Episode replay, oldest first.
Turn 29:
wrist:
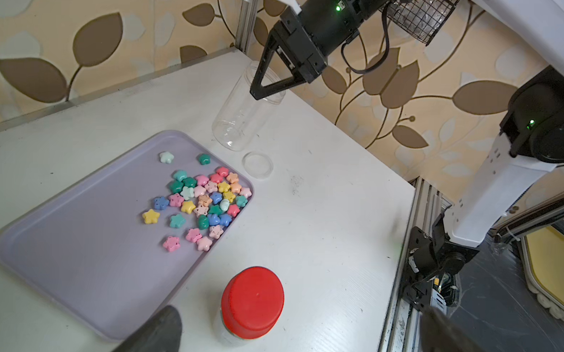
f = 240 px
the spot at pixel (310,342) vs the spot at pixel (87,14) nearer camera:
the spot at pixel (310,342)
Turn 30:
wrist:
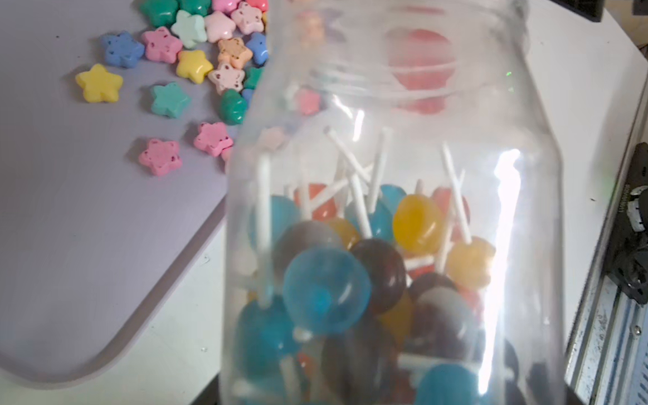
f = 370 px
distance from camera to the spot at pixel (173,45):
273 mm
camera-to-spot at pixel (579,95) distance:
418 mm
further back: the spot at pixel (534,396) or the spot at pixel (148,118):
the spot at pixel (148,118)
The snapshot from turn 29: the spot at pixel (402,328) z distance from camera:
435 mm
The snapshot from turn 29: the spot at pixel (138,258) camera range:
371 mm
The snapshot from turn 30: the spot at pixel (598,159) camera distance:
409 mm
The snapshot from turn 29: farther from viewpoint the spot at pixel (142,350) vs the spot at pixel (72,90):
the spot at pixel (72,90)
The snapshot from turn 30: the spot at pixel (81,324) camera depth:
246 mm
